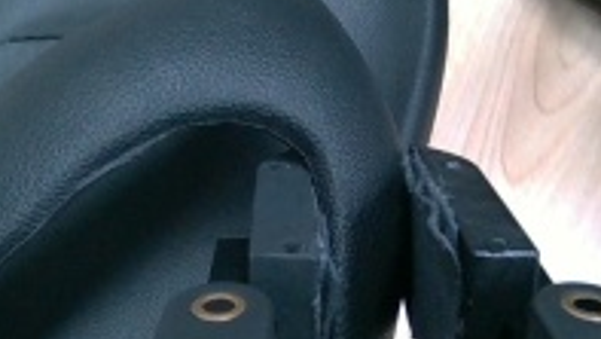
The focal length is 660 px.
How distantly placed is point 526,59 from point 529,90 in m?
0.011

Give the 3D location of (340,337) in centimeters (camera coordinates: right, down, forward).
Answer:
(0.5, 2.3, 9.1)

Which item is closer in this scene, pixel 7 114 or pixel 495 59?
pixel 7 114

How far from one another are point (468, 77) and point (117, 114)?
0.523 ft

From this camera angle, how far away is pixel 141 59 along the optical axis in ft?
0.283

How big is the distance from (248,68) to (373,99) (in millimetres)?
20

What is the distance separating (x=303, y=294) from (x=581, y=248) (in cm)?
16.5

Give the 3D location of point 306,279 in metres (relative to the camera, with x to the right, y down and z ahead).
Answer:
(0.001, 0.013, 0.076)

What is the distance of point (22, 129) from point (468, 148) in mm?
159

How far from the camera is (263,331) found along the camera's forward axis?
0.067 metres

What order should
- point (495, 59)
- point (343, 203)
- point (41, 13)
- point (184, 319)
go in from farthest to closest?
point (495, 59), point (41, 13), point (343, 203), point (184, 319)

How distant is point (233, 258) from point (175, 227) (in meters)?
0.021

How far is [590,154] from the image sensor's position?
0.225 meters

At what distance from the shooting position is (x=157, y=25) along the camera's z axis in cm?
8.9

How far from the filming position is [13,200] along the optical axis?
0.254 feet

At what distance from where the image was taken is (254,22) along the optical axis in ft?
0.301

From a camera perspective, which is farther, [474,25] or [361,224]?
[474,25]

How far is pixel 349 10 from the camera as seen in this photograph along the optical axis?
14.1 cm

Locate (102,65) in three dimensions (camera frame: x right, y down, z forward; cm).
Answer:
(-2.5, -1.3, 8.5)

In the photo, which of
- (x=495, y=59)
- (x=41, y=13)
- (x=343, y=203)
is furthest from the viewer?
(x=495, y=59)

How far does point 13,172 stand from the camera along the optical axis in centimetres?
7.8

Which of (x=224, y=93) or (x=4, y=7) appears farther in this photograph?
(x=4, y=7)

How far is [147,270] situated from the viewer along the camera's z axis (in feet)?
0.346
